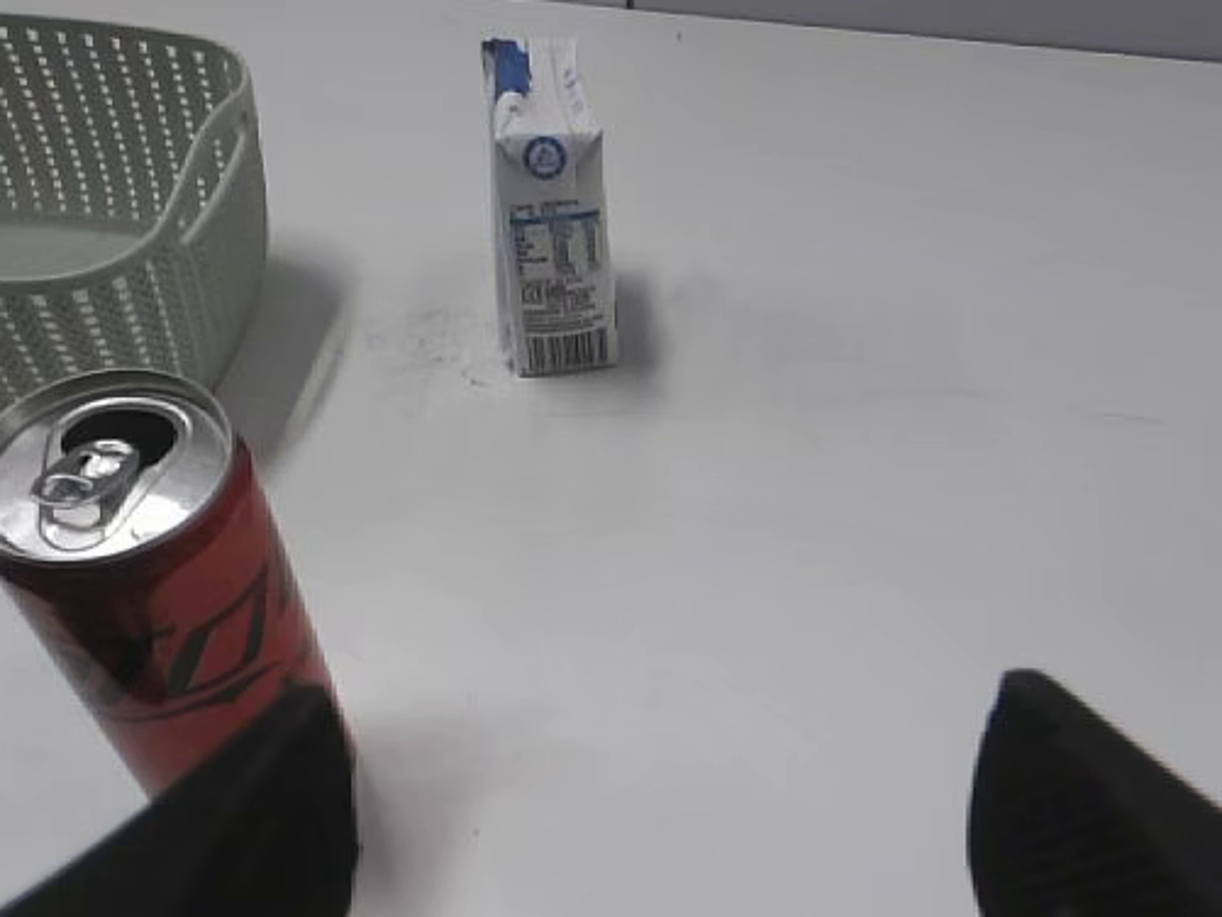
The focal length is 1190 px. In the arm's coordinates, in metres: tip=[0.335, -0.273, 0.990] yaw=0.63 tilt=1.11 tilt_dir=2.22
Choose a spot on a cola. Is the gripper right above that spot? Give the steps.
Cola: at (142, 576)
Going straight down, the gripper lands: below the image
Gap right in the image ≈ -0.115 m
Gap up in the image ≈ 0.102 m
Image right, in the arm's axes = (cos(yaw), sin(yaw)) = (cos(0.63), sin(0.63)) = (0.808, 0.589)
Image up, in the arm's axes = (-sin(yaw), cos(yaw)) = (-0.589, 0.808)
Move = gap right × image right + gap up × image up = -0.115 × (0.808, 0.589) + 0.102 × (-0.589, 0.808) = (-0.153, 0.015) m
Target = tip + move = (0.335, -0.273) + (-0.153, 0.015) = (0.182, -0.258) m
Distance to move = √((-0.153)² + 0.015²) = 0.154 m
Lined up (within 0.02 m)? 0.154 ≥ 0.02, so no
